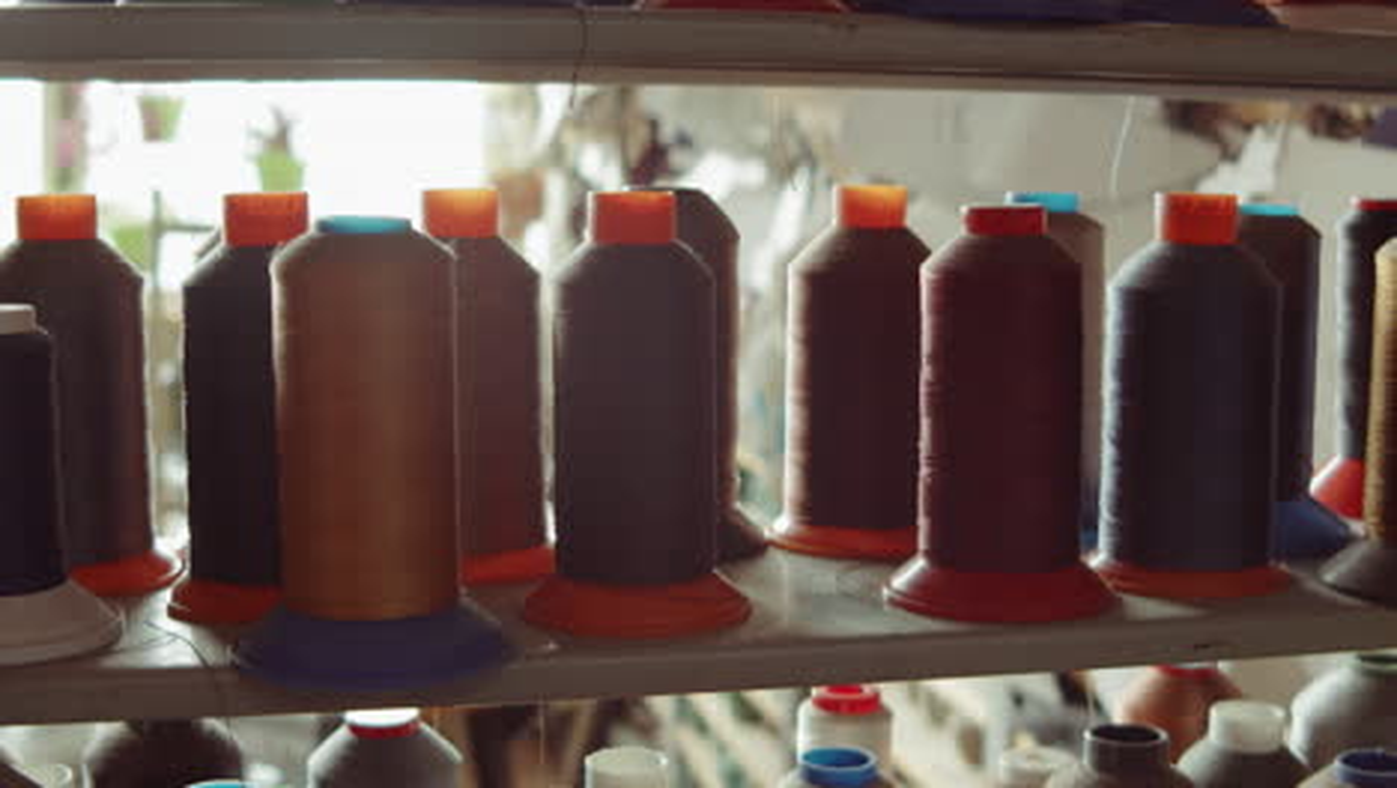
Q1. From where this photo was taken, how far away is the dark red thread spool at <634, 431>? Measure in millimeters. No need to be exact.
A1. 1058 mm

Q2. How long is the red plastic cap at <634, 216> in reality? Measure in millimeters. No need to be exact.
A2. 34 mm

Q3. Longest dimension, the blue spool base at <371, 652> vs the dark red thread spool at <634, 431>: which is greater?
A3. The dark red thread spool

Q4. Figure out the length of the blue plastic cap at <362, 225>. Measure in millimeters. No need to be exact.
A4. 37 mm

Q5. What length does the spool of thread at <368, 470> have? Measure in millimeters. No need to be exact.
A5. 188 mm

